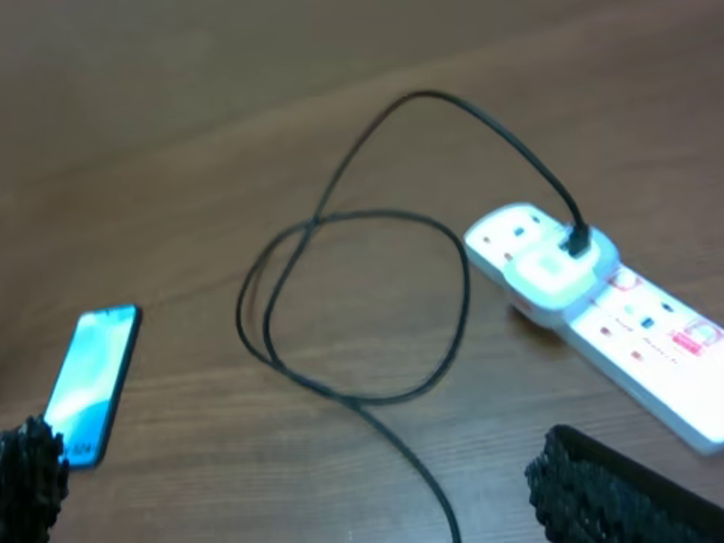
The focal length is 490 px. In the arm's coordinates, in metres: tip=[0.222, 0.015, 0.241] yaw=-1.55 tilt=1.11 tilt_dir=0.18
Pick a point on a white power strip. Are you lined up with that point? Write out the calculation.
White power strip: pixel (705, 382)
Where the gripper would land if lowered straight down: below the picture
Error right in the picture ≈ 0.166 m
Error up in the picture ≈ 0.089 m
Picture right, in the arm's axes = (cos(yaw), sin(yaw)) = (cos(-1.55), sin(-1.55)) = (0.021, -1.000)
Picture up, in the arm's axes = (-sin(yaw), cos(yaw)) = (1.000, 0.021)
Move = error right × picture right + error up × picture up = 0.166 × (0.021, -1.000) + 0.089 × (1.000, 0.021) = (0.092, -0.164) m
New position = tip + move = (0.222, 0.015) + (0.092, -0.164) = (0.314, -0.149) m
Length of the move = √(0.092² + (-0.164)²) = 0.188 m
Lined up (within 0.02 m)? 0.188 ≥ 0.02, so no
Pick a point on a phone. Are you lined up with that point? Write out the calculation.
Phone: pixel (85, 398)
Where the gripper would land if lowered straight down: below the picture
Error right in the picture ≈ -0.292 m
Error up in the picture ≈ 0.145 m
Picture right, in the arm's axes = (cos(yaw), sin(yaw)) = (cos(-1.55), sin(-1.55)) = (0.021, -1.000)
Picture up, in the arm's axes = (-sin(yaw), cos(yaw)) = (1.000, 0.021)
Move = error right × picture right + error up × picture up = -0.292 × (0.021, -1.000) + 0.145 × (1.000, 0.021) = (0.139, 0.295) m
New position = tip + move = (0.222, 0.015) + (0.139, 0.295) = (0.361, 0.310) m
Length of the move = √(0.139² + 0.295²) = 0.326 m
Lined up (within 0.02 m)? 0.326 ≥ 0.02, so no
